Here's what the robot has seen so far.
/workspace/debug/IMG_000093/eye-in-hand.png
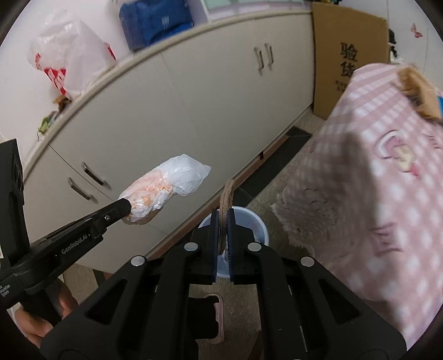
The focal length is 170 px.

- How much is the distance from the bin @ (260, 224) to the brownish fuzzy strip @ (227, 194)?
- about 444mm
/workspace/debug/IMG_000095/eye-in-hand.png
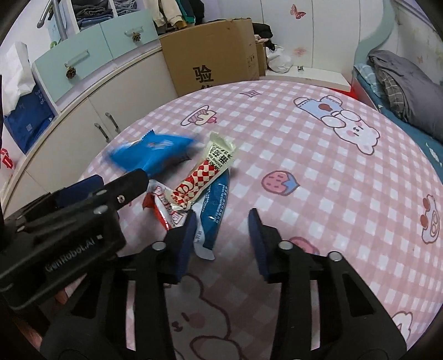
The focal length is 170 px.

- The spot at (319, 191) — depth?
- about 131mm
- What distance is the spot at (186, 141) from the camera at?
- about 167mm
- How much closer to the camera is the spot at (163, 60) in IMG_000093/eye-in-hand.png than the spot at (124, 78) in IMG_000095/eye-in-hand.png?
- 250mm
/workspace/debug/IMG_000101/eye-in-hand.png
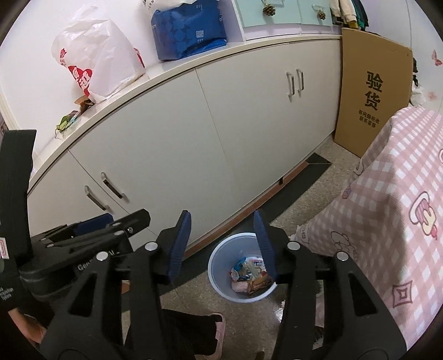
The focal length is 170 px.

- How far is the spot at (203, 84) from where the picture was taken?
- about 411mm
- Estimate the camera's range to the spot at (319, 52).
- about 561mm
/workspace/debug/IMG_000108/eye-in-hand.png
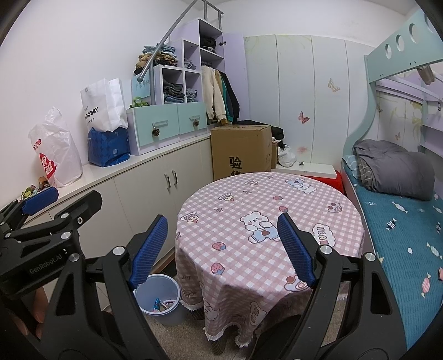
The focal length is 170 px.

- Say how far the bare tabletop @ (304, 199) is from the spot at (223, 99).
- about 1268mm
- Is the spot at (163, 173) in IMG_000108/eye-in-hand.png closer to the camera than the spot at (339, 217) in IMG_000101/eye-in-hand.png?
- no
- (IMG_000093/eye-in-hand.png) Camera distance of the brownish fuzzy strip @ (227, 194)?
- about 130mm
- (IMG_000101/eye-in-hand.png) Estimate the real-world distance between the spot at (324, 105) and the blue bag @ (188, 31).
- about 797mm
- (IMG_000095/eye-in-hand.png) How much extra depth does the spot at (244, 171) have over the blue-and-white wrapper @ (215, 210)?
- about 31mm
